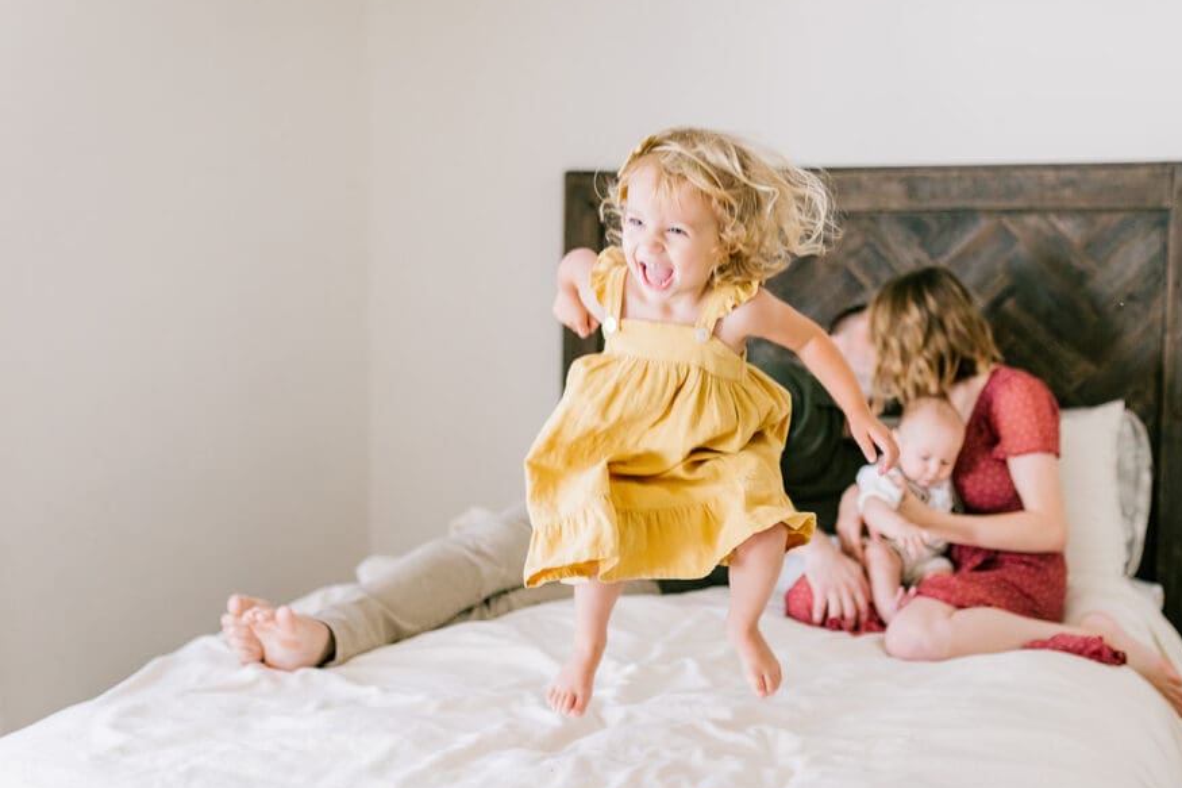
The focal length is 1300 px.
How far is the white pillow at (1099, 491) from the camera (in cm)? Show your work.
Opposite edges: (1095, 406), (1097, 580)
Real size ≈ 34.8 cm
Size in pixels = √((1097 − 1095)² + (580 − 406)²) = 174 px
Depth = focal length × real size ÷ size in pixels = 1300 × 34.8 ÷ 174 = 260.0 cm
